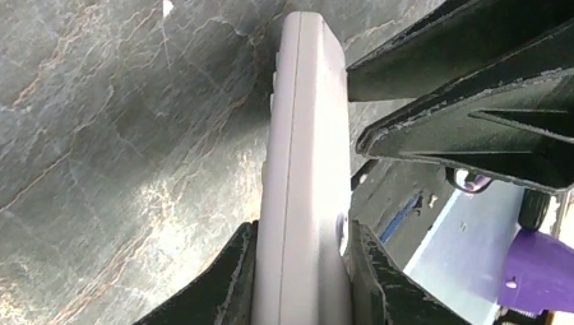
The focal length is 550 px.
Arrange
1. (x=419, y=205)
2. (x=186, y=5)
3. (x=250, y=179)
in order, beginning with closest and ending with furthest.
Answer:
(x=186, y=5)
(x=250, y=179)
(x=419, y=205)

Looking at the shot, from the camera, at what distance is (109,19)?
0.457 feet

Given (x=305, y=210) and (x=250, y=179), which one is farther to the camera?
(x=250, y=179)

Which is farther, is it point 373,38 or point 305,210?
point 373,38

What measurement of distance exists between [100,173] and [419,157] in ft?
0.334

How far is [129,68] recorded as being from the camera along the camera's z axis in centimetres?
14.8

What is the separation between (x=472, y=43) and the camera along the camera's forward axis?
190mm

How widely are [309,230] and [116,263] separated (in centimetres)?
7.3

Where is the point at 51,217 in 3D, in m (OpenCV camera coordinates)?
(-0.059, 0.014, 0.141)

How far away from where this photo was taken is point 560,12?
0.186 meters

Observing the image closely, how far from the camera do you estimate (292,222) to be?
0.390 feet

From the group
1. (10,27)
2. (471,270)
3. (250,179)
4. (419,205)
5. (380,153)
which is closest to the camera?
(10,27)

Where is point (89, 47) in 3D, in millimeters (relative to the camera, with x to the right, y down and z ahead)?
(-48, -28, 137)

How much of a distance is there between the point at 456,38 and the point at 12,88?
13.7 cm

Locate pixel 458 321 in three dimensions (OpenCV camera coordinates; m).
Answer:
(0.026, 0.024, 0.082)

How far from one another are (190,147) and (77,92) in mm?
47

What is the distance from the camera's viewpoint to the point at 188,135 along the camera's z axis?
6.85 inches

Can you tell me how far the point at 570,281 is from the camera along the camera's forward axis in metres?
0.759

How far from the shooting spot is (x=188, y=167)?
7.00 inches

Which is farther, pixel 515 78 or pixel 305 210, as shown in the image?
pixel 515 78

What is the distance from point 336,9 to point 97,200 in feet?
0.425

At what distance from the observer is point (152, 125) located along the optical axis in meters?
0.161

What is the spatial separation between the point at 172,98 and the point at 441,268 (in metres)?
0.383
